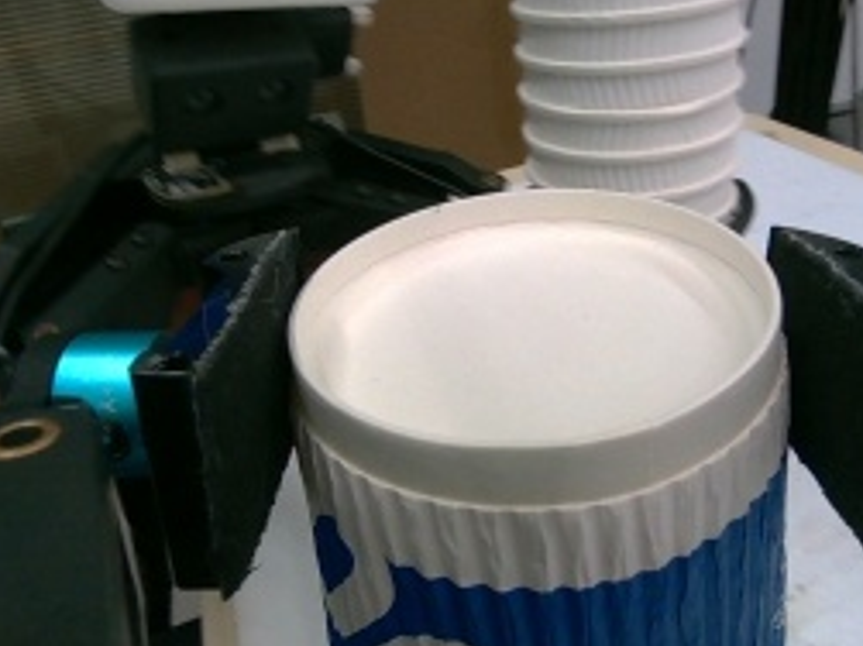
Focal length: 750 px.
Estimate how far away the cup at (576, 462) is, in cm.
8.7
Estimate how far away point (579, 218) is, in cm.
12.1
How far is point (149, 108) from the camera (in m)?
0.174
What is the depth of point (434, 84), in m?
1.937
